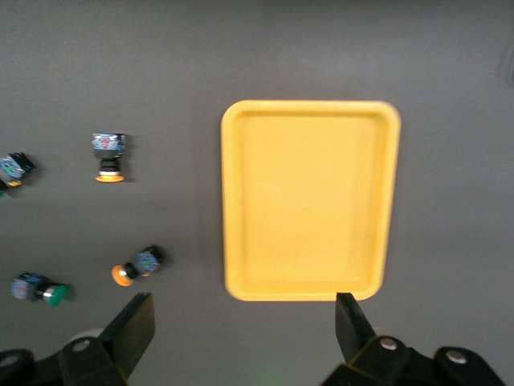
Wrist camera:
**Question:** xyz of the orange-yellow buttons relative to the camera, in centimetres, axes x right, y forward, z up.
**Answer:** (-23.5, 47.7, 6.0)

